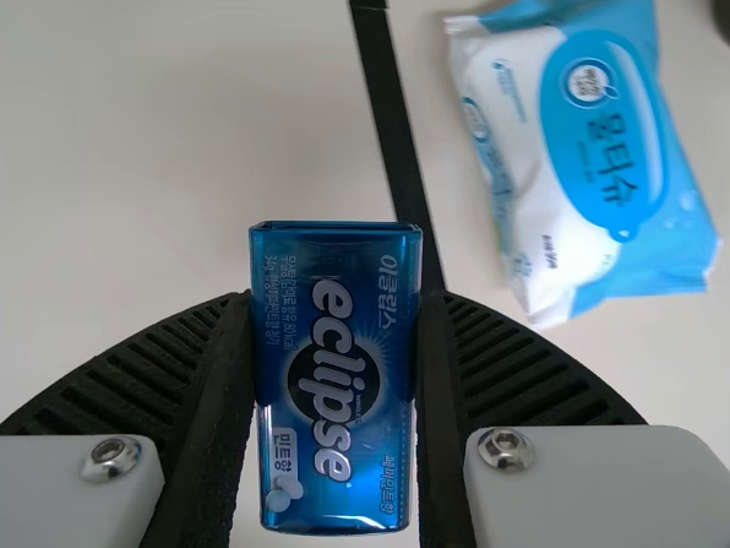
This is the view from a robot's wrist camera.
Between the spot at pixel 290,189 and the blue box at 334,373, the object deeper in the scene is the spot at pixel 290,189.
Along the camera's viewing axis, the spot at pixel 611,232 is 8 in out.
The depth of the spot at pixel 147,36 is 10 in.
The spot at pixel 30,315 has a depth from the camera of 11 in.
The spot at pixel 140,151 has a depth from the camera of 10 in.
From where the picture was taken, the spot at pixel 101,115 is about 10 in away.
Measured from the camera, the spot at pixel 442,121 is 10 in away.
